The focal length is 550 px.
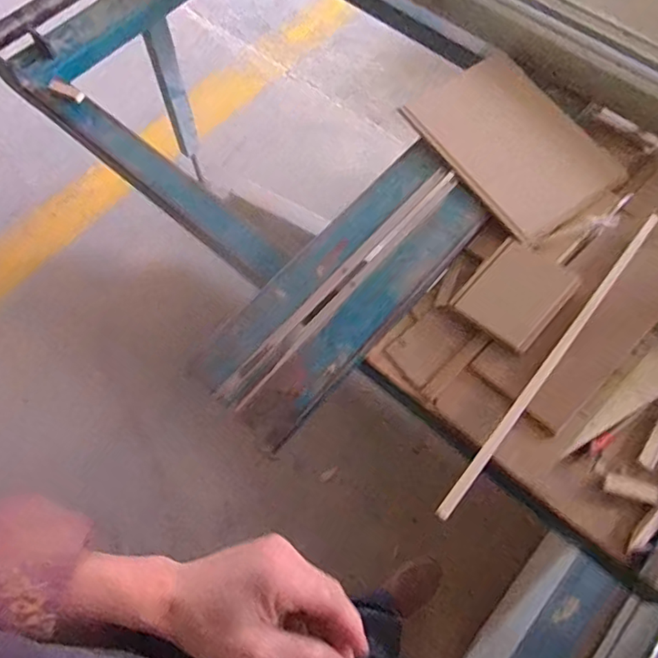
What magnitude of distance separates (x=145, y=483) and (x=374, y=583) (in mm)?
641

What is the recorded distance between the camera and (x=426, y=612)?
1318 millimetres

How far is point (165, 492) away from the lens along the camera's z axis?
140.8cm

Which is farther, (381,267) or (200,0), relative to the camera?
(200,0)

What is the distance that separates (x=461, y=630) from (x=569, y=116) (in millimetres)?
1104

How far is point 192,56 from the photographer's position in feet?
6.636

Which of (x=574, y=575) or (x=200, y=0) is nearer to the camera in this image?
(x=574, y=575)

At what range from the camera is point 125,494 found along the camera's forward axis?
55.44 inches

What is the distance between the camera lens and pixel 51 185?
1.738m

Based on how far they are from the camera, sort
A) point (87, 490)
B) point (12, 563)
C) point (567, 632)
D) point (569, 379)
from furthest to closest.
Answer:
point (87, 490) > point (567, 632) > point (569, 379) > point (12, 563)

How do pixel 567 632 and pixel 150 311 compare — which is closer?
pixel 567 632

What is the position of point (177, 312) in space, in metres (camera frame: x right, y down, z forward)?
(-0.440, -0.049, 1.574)

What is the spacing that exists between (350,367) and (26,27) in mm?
788

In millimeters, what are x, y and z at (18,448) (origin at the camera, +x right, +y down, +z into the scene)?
(-843, 326, 1456)

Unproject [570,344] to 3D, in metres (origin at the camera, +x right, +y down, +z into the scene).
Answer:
(0.285, 0.019, 0.653)

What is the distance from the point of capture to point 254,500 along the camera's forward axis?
54.19 inches

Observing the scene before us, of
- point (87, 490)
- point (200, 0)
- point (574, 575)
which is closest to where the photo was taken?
point (574, 575)

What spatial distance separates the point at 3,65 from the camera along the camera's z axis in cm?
88.7

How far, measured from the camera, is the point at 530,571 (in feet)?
4.204

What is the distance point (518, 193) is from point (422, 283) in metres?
0.204

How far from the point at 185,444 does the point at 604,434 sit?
1.106m

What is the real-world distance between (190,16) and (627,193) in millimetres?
1863

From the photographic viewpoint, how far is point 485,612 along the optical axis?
4.172 ft
